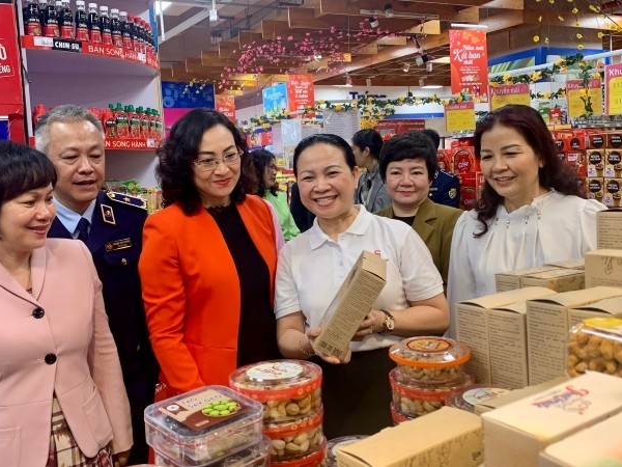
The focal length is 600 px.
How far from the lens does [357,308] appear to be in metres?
1.61

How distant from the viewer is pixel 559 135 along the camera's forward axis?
551cm

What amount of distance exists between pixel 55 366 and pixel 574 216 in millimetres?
1910

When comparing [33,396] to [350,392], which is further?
[350,392]

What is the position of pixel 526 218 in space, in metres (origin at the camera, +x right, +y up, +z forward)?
(0.85, 0.06, 2.40)

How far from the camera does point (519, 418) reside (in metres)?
0.90

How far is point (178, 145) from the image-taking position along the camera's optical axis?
2097mm

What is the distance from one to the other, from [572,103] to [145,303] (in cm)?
547

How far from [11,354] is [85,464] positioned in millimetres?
423

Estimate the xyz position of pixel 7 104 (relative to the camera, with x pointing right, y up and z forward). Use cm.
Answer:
(-147, 63, 288)

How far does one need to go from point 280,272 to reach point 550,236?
105 cm

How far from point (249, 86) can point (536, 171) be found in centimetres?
1556

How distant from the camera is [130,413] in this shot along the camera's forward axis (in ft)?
6.74

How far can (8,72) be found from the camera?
287 centimetres

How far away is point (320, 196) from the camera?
6.86ft

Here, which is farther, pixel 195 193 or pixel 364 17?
pixel 364 17

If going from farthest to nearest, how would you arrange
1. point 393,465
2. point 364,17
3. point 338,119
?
point 364,17, point 338,119, point 393,465

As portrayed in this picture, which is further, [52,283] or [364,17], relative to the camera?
[364,17]

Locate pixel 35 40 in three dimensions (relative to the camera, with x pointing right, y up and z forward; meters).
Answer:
(-1.39, 0.97, 2.99)

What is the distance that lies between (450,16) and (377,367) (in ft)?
29.6

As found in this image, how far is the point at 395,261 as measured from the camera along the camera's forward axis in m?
2.12

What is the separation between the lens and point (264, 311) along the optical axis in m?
2.19

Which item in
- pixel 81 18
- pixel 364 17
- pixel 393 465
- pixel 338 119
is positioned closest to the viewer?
pixel 393 465
